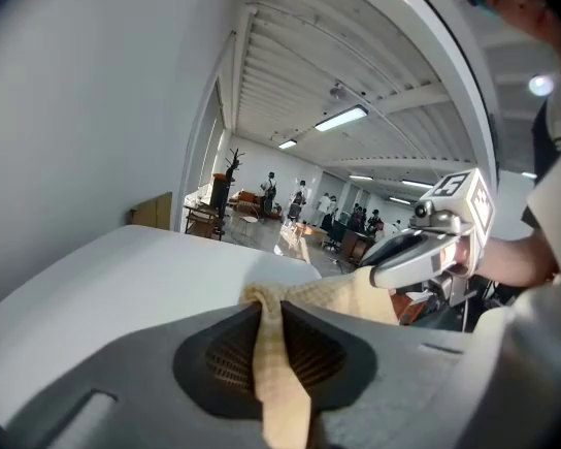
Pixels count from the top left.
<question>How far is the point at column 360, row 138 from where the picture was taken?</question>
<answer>Its depth is about 3.10 m.</answer>
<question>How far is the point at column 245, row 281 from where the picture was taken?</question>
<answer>Its depth is about 0.32 m.</answer>
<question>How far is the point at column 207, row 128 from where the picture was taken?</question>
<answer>Its depth is about 2.34 m.</answer>
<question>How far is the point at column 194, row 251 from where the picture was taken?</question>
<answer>Its depth is about 0.36 m.</answer>
